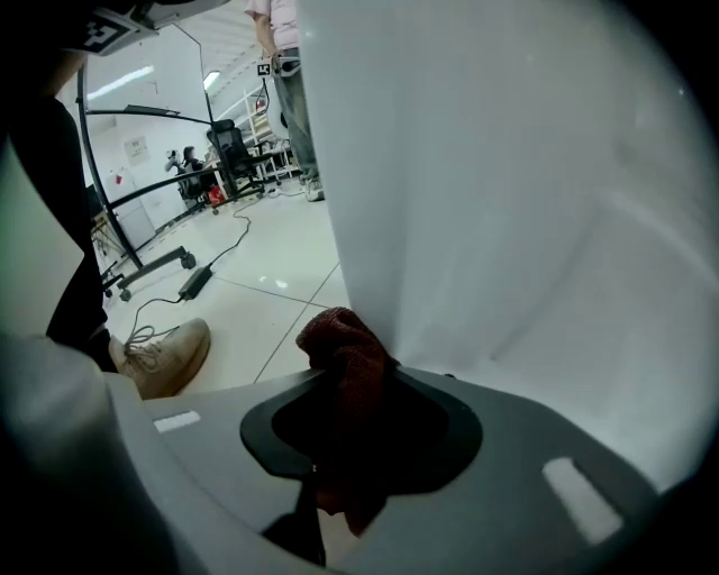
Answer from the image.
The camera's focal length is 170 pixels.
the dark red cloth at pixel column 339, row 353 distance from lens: 9.6 cm.
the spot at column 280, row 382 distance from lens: 7.3 cm.
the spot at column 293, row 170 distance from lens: 264.8 cm.
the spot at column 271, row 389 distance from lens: 6.6 cm.
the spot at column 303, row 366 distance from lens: 21.3 cm.
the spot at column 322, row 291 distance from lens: 32.6 cm.
